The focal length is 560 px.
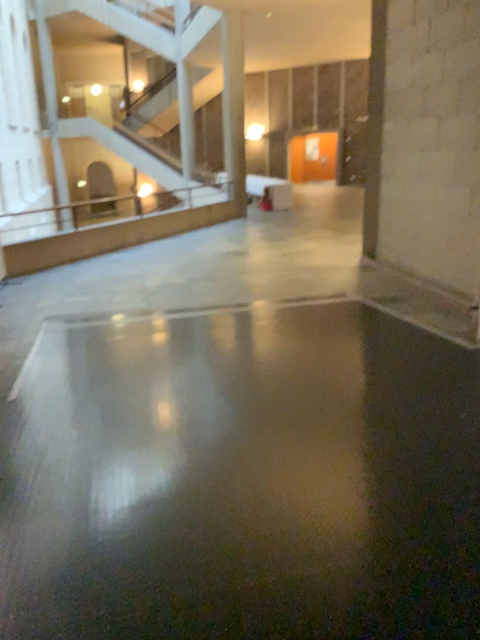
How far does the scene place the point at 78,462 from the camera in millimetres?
2945

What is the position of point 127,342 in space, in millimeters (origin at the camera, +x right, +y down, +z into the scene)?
(-983, 200, 4880)

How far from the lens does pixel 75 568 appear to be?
214 centimetres

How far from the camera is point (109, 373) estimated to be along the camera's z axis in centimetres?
424

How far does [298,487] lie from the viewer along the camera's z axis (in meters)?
2.61

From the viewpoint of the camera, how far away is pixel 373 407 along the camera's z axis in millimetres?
3424

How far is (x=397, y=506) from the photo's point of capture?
2440mm

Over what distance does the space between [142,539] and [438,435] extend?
5.46 feet

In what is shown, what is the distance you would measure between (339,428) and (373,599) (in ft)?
4.36

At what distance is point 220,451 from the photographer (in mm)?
2999

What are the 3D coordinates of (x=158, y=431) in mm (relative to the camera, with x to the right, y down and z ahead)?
(-478, 652, 3284)

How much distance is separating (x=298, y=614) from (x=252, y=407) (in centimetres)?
173

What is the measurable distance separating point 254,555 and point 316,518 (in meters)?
0.34

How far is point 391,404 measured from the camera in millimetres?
3434

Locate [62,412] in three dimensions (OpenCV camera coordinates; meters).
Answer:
(-1.15, 0.60, 3.61)

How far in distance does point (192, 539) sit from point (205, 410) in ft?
4.28

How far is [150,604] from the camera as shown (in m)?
1.94

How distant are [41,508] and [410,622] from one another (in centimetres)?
163
